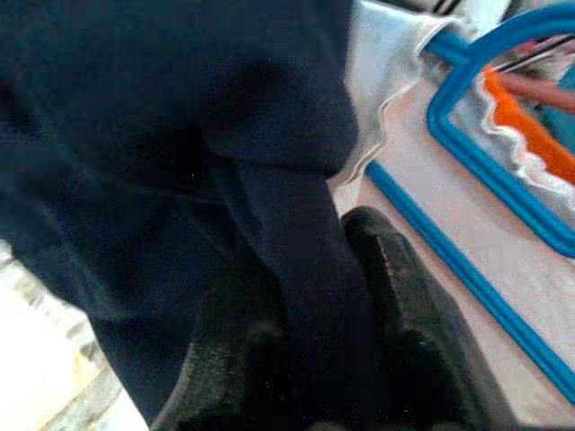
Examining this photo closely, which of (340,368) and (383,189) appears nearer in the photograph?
(340,368)

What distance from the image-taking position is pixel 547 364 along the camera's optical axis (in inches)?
5.95

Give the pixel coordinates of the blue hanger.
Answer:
(468, 269)

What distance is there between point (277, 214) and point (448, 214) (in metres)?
0.124

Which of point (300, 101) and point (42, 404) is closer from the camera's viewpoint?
point (300, 101)

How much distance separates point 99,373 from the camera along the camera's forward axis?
0.726 meters

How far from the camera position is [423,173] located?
167 mm

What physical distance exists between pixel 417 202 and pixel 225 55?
140mm

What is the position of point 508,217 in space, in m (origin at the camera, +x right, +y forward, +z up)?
(0.089, 0.145, -0.004)

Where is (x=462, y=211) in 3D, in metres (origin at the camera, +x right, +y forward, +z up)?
(0.077, 0.158, -0.002)

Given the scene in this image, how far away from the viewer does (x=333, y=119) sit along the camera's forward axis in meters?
0.062

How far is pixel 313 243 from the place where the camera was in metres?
0.061

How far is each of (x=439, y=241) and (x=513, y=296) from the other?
3.6 centimetres

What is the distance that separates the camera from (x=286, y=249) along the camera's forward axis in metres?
0.062

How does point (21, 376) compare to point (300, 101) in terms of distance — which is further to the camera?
point (21, 376)

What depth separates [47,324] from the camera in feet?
2.466

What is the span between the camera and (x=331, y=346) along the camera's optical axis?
0.191 ft
